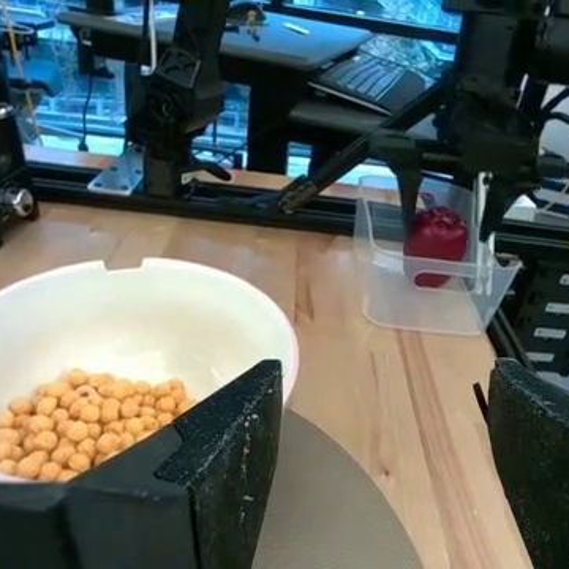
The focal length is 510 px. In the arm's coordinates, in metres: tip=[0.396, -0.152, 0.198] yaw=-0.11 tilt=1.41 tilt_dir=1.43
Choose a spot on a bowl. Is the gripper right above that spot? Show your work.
Bowl: at (154, 323)
Where the gripper would land: below the picture
Error right in the picture ≈ -0.108 m
Error up in the picture ≈ 0.207 m
Picture right, in the arm's axes = (cos(yaw), sin(yaw)) = (cos(-0.11), sin(-0.11)) = (0.994, -0.110)
Picture up, in the arm's axes = (-sin(yaw), cos(yaw)) = (0.110, 0.994)
Move = error right × picture right + error up × picture up = -0.108 × (0.994, -0.110) + 0.207 × (0.110, 0.994) = (-0.085, 0.218) m
Goal = tip + move = (0.396, -0.152) + (-0.085, 0.218) = (0.311, 0.066) m
Distance to move = √((-0.085)² + 0.218²) = 0.234 m
Lined up (within 0.02 m)? 0.234 ≥ 0.02, so no
